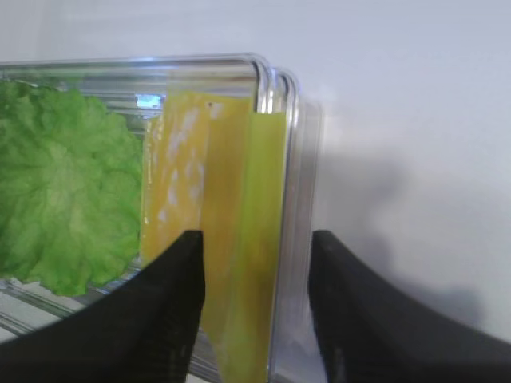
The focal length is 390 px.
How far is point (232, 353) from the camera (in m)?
0.13
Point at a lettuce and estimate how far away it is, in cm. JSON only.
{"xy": [72, 155], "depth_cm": 22.8}
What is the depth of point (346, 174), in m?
0.19
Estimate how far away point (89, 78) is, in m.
0.22
